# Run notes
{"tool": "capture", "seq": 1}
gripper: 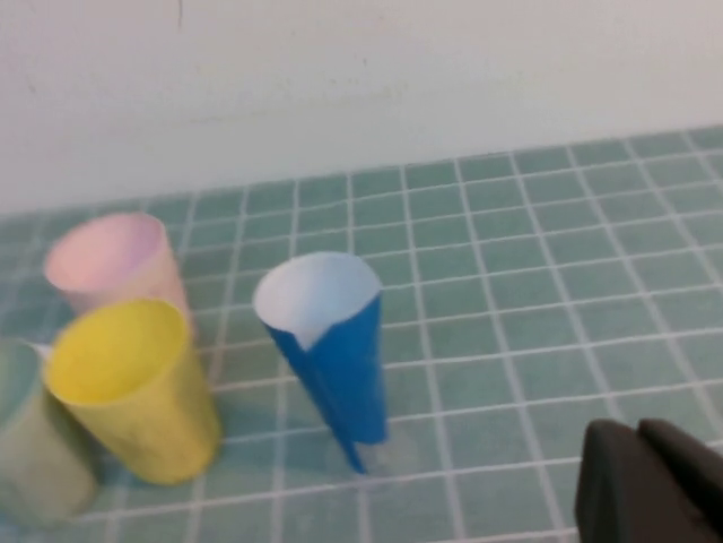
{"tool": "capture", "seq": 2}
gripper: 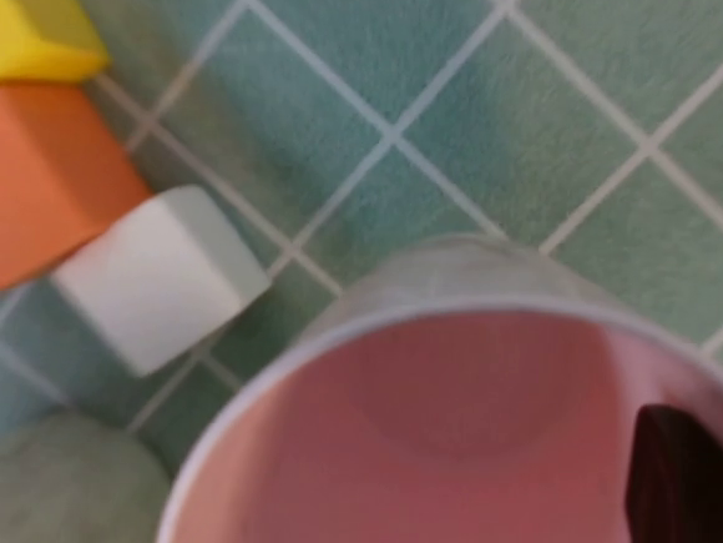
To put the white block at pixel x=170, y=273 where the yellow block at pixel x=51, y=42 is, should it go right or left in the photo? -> left
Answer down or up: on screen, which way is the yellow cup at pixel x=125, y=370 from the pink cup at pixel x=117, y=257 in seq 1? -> down
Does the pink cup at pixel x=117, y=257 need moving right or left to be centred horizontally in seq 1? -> right
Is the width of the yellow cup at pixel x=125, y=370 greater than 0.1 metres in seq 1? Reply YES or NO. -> NO.
